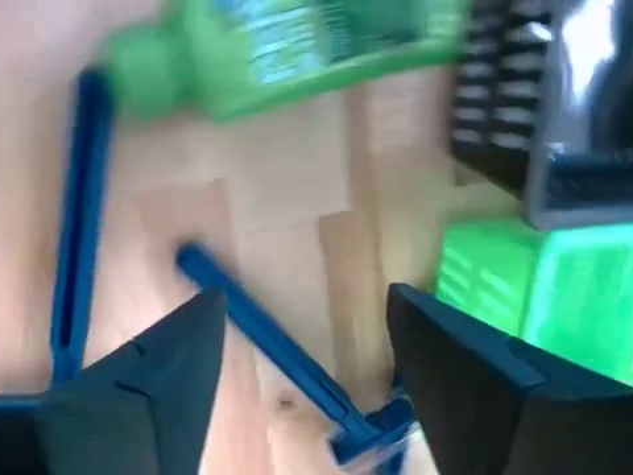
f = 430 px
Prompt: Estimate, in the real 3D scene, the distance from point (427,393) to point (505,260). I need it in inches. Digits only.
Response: 3.2

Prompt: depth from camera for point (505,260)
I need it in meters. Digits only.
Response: 0.152

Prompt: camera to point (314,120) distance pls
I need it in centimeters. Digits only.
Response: 14.3

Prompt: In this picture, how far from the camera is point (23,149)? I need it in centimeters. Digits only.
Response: 11.5

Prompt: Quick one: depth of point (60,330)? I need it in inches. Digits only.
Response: 5.1

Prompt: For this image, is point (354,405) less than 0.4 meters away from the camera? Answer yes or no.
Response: yes

